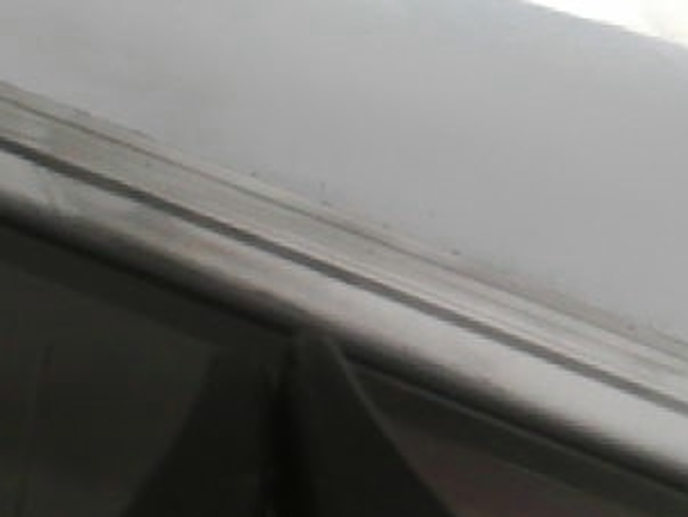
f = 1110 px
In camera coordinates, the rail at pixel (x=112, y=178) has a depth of 7.4 inches.
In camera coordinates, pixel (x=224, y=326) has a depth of 7.6 inches.
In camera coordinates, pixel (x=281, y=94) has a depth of 7.7 inches.
